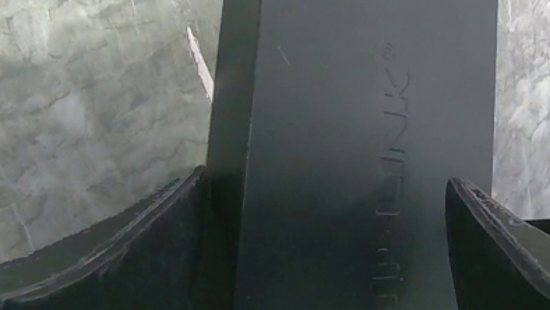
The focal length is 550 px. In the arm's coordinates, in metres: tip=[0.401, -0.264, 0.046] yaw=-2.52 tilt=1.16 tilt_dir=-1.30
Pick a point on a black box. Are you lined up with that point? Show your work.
Black box: at (355, 102)
Spot straight below the gripper: (329, 188)
Offset right in the picture: about 0.007 m
Offset up in the picture: about 0.024 m
Picture right, in the arm's axes = (cos(yaw), sin(yaw)) = (cos(-2.52), sin(-2.52)) = (-0.813, -0.582)
Picture up, in the arm's axes = (-sin(yaw), cos(yaw)) = (0.582, -0.813)
Move = offset right * picture right + offset up * picture up = 0.007 * (-0.813, -0.582) + 0.024 * (0.582, -0.813) = (0.008, -0.024) m
Goal = tip + move = (0.401, -0.264) + (0.008, -0.024) = (0.409, -0.288) m
Distance to move = sqrt(0.008^2 + (-0.024)^2) = 0.025 m
Lined up (within 0.02 m)? 0.025 >= 0.02, so no
